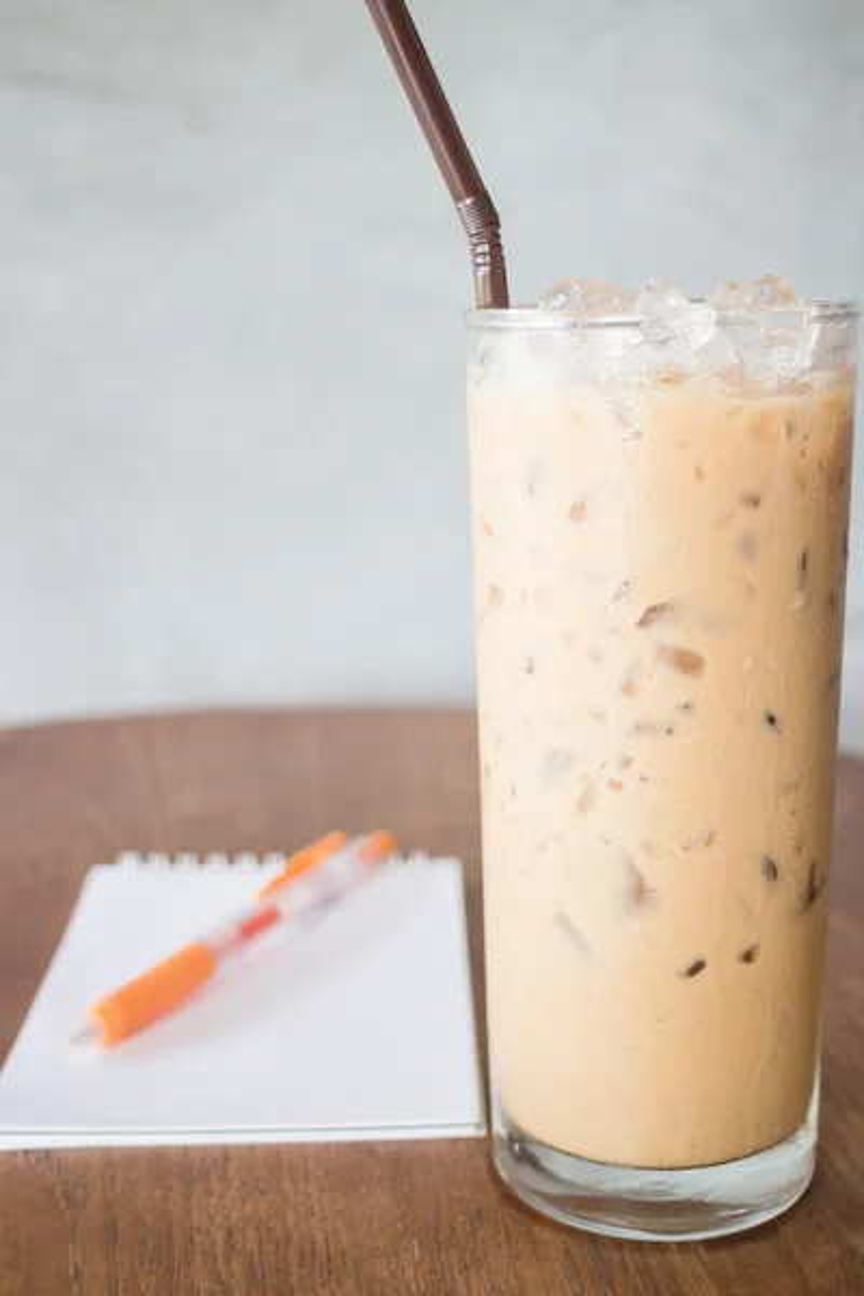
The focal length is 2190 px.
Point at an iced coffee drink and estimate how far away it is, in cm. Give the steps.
Pixel: (657, 739)
Endpoints: (651, 1232), (664, 286)
Size in pixels = √((664 − 651)² + (1232 − 286)²) = 946 px
Physical size ≈ 16.6 cm
Distance = focal length × physical size / size in pixels = 2190 × 16.6 / 946 = 38.4 cm
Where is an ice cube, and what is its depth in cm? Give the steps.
Pixel: (586, 297)
Endpoints: (541, 297), (631, 299)
Size in pixels = √((631 − 541)² + (299 − 297)²) = 90 px
Physical size ≈ 1.6 cm
Distance = focal length × physical size / size in pixels = 2190 × 1.6 / 90 = 38.9 cm
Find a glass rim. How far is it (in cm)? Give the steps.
Pixel: (638, 320)
Endpoints: (465, 320), (858, 312)
Size in pixels = √((858 − 465)² + (320 − 312)²) = 393 px
Physical size ≈ 6.7 cm
Distance = focal length × physical size / size in pixels = 2190 × 6.7 / 393 = 37.3 cm
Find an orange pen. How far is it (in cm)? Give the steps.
Pixel: (234, 934)
Endpoints: (74, 1042), (387, 832)
Size in pixels = √((387 − 74)² + (1042 − 832)²) = 377 px
Physical size ≈ 8.6 cm
Distance = focal length × physical size / size in pixels = 2190 × 8.6 / 377 = 50.0 cm
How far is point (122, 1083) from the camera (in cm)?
43.8
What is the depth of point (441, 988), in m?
0.477
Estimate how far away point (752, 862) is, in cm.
38.7
